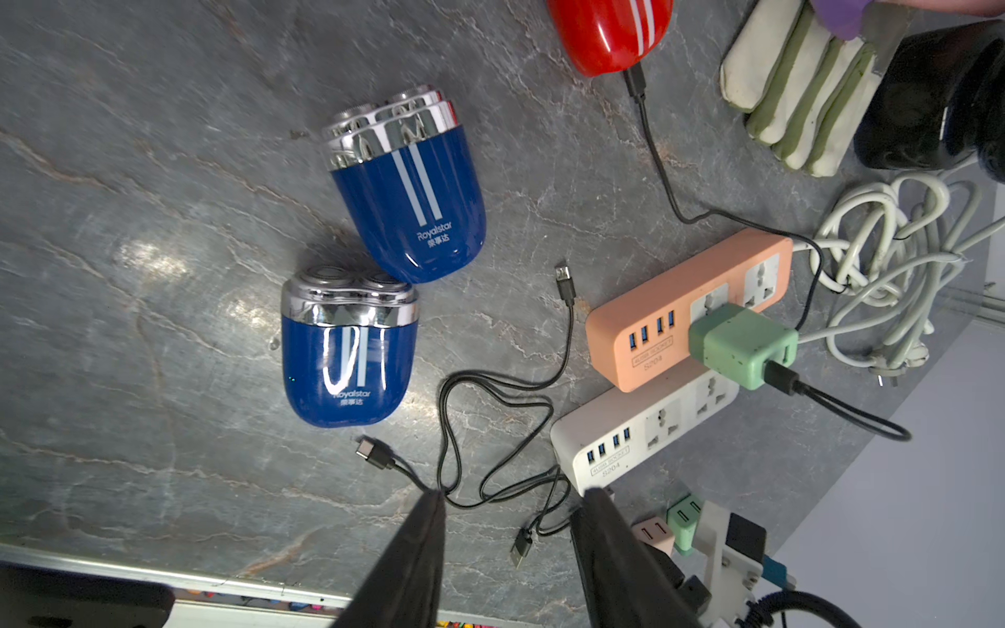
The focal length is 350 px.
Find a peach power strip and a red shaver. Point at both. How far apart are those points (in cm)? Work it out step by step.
Peach power strip: pixel (636, 328), depth ~ 21.7 cm
Red shaver: pixel (612, 31), depth ~ 15.1 cm
Gap in the image plane ~ 12.7 cm
Depth gap = 21.7 - 15.1 = 6.6 cm
Distance = sqrt(gap in the image plane**2 + depth gap**2) = sqrt(12.7**2 + 6.6**2) = 14.3 cm
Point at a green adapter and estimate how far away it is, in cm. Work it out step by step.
Pixel: (738, 338)
Opposite edges: (726, 376), (757, 313)
Span in pixels = sqrt((757 - 726)**2 + (376 - 313)**2) = 70 px
True span ~ 4.4 cm
Distance from the camera = focal length * true span / span in pixels = 350 * 4.4 / 70 = 22.0 cm
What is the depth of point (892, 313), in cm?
32.7
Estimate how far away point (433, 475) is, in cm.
23.4
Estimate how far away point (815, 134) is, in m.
0.253
